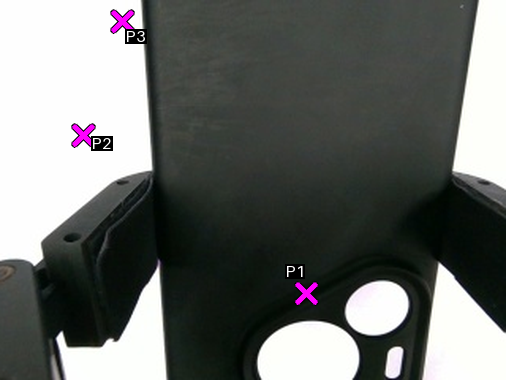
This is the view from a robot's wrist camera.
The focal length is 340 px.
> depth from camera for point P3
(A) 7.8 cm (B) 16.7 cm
B
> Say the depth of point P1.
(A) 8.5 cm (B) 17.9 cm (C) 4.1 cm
A
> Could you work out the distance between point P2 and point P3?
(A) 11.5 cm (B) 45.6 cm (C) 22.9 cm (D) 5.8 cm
D
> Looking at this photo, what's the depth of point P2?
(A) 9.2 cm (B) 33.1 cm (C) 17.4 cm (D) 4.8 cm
C
